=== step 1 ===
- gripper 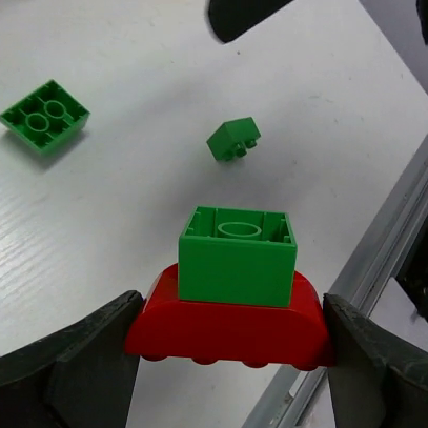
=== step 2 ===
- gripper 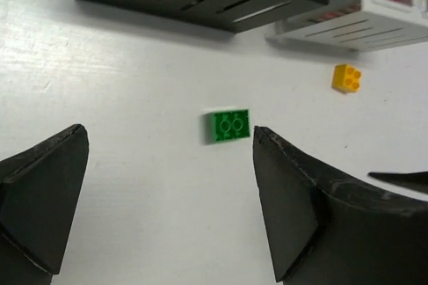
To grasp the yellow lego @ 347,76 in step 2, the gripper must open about forty millimetres.
